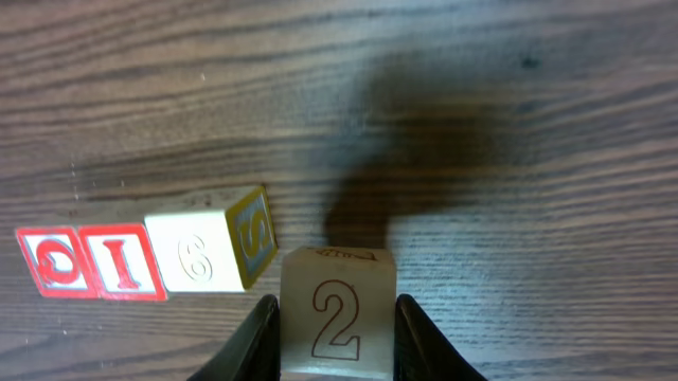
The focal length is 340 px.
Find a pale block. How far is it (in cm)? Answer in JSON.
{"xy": [337, 285], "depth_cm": 8.7}
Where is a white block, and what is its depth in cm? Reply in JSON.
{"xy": [210, 229], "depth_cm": 10.7}
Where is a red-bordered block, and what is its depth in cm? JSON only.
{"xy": [117, 245], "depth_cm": 11.8}
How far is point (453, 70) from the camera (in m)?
0.106
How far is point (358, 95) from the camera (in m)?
0.114
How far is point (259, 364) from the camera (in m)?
0.070
